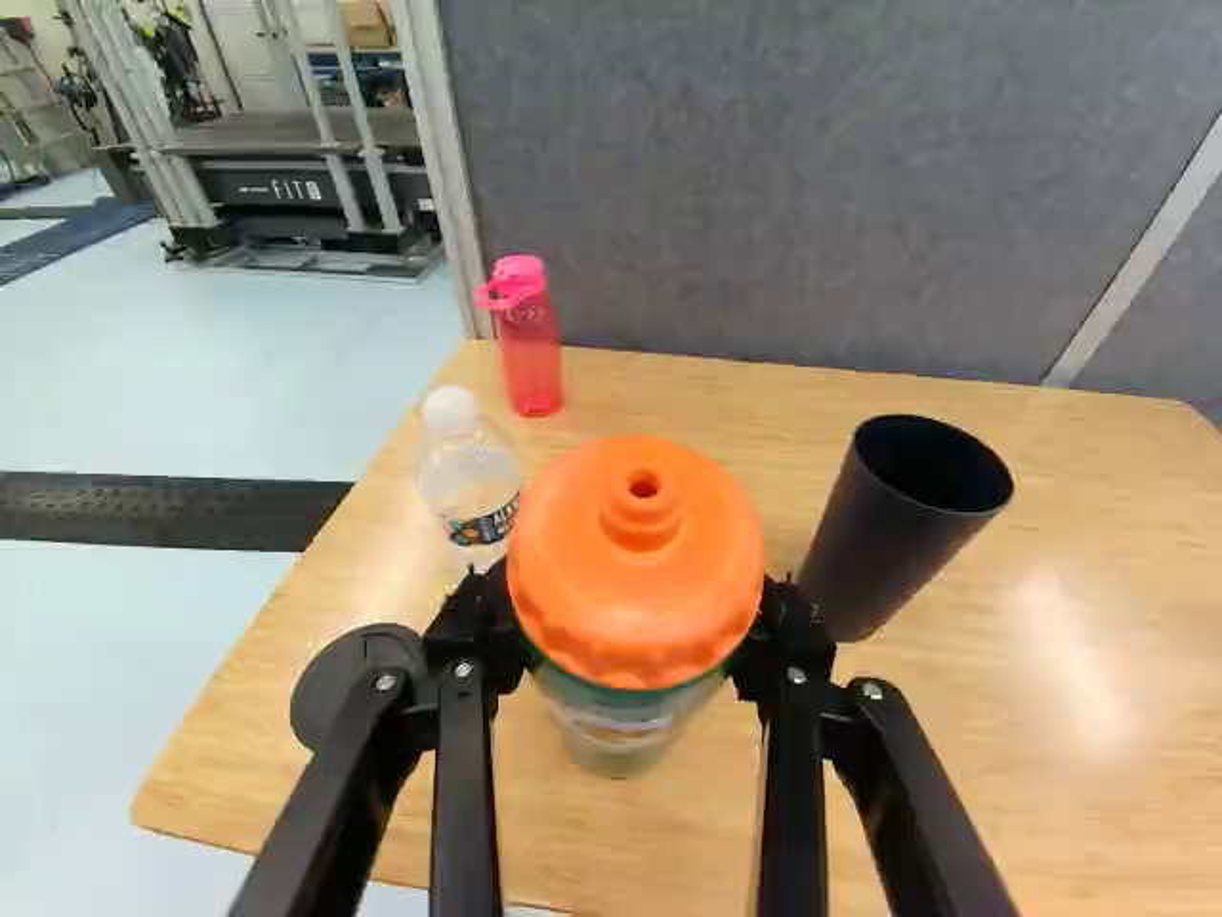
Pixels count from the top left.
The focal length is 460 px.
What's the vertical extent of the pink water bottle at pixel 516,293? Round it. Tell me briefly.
The pink water bottle at pixel 516,293 stands 17 centimeters high.
